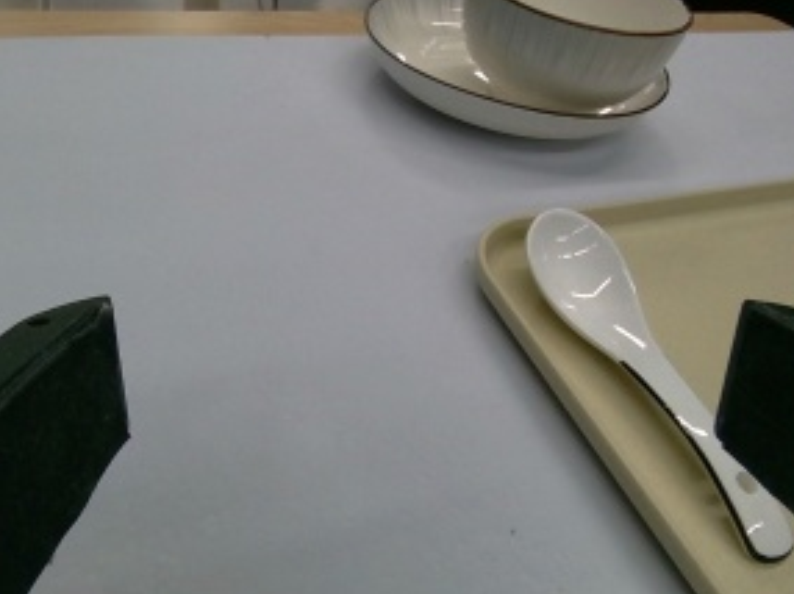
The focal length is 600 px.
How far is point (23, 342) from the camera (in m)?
0.075
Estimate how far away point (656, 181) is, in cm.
32.3
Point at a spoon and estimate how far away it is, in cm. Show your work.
Location: (637, 351)
Edge pixels: (543, 215), (773, 560)
Size in pixels = sqrt((773 - 543)^2 + (560 - 215)^2) = 415 px
True size ≈ 13.3 cm
Distance = focal length * true size / size in pixels = 600 * 13.3 / 415 = 19.2 cm
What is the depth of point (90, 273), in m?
0.220
